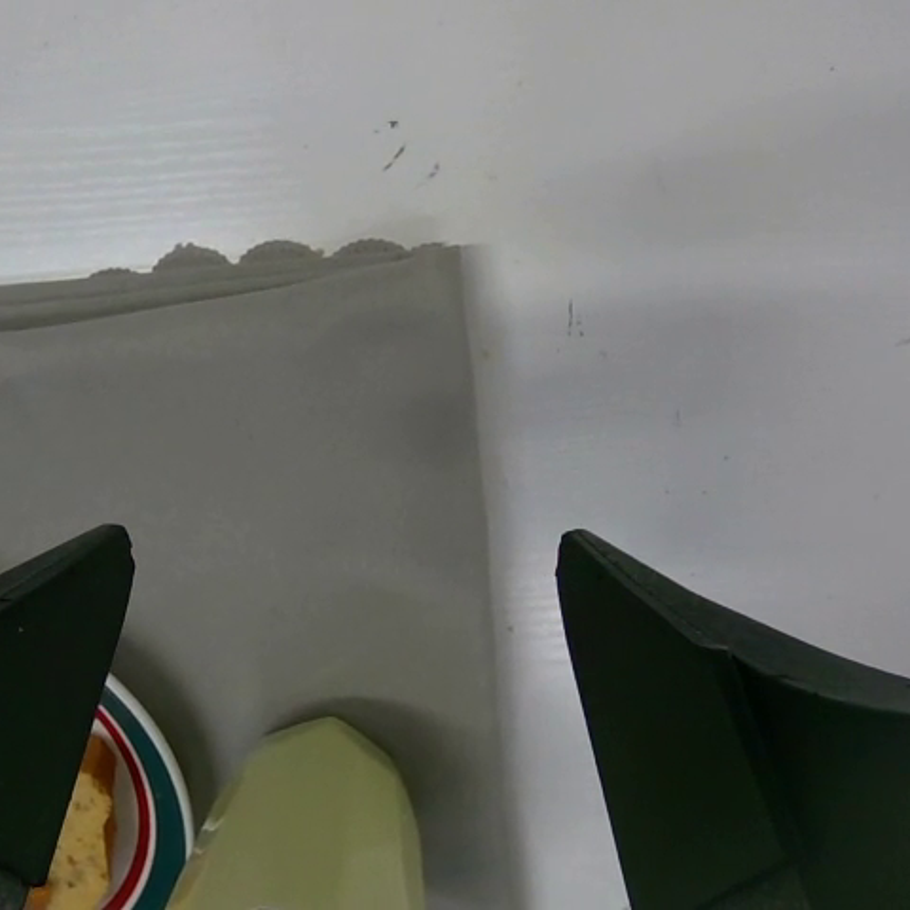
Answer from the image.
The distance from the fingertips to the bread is 230 mm.
